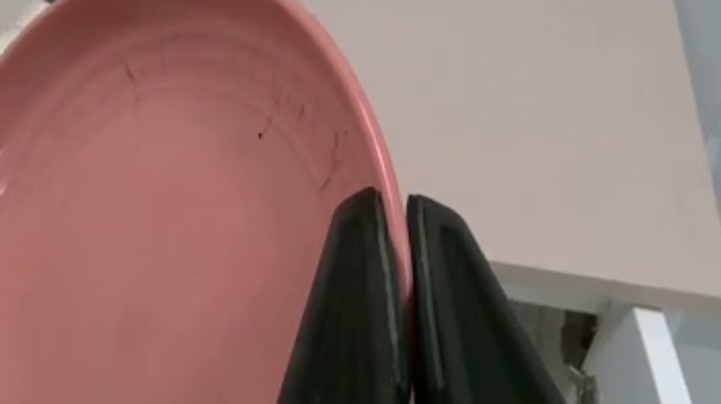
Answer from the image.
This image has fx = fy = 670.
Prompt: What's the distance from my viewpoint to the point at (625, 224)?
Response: 47.5 centimetres

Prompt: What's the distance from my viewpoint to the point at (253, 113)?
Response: 16.4 centimetres

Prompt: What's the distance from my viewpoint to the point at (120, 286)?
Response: 18.1 centimetres

